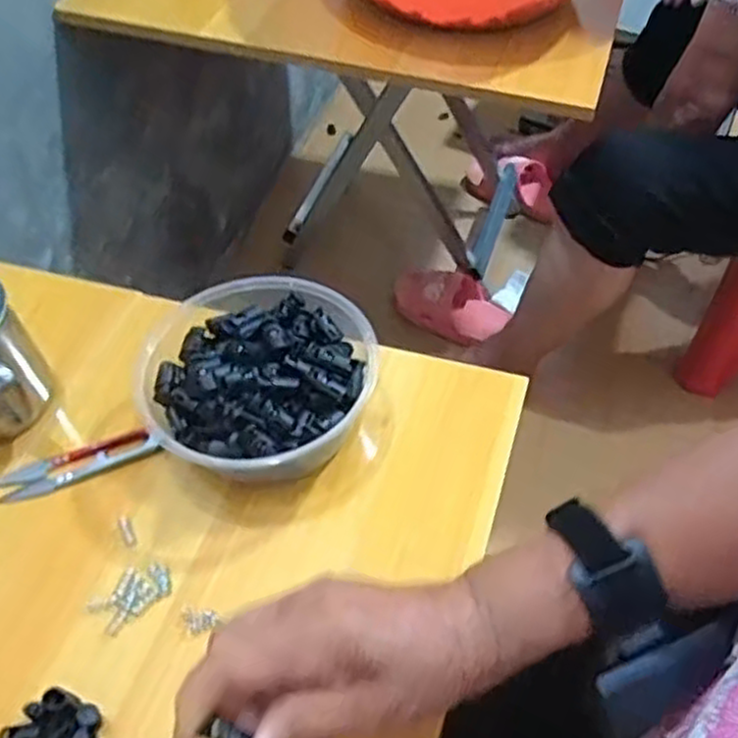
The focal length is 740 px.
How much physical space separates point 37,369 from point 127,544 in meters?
0.154

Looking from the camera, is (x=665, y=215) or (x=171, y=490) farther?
(x=665, y=215)

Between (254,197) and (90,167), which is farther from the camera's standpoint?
(254,197)

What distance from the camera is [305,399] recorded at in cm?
45.0

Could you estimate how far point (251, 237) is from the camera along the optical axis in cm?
137.9

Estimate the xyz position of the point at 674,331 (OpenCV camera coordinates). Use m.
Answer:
(0.515, -0.063, 1.193)

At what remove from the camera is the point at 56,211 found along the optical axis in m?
0.976

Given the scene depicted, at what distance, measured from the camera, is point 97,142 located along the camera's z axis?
1146 millimetres

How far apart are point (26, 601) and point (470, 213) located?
3.655 feet

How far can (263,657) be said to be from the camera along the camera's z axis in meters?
0.305

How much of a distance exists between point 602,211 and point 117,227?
0.723 metres

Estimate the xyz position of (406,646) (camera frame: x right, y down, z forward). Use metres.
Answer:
(0.016, 0.115, 0.303)

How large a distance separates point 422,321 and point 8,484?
2.755 feet

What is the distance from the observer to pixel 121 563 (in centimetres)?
45.1

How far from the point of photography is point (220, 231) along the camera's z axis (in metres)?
1.328

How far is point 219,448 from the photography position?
43.5 centimetres

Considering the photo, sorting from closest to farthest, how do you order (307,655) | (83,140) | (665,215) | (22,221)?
(307,655) < (665,215) < (22,221) < (83,140)

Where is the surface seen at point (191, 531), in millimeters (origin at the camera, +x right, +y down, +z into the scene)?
(-104, 98, 461)

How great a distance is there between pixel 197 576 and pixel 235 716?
13.6 cm

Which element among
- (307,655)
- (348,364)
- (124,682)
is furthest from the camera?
(348,364)

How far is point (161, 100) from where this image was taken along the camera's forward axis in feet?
3.958

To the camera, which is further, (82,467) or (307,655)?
(82,467)

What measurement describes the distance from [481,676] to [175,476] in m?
0.249
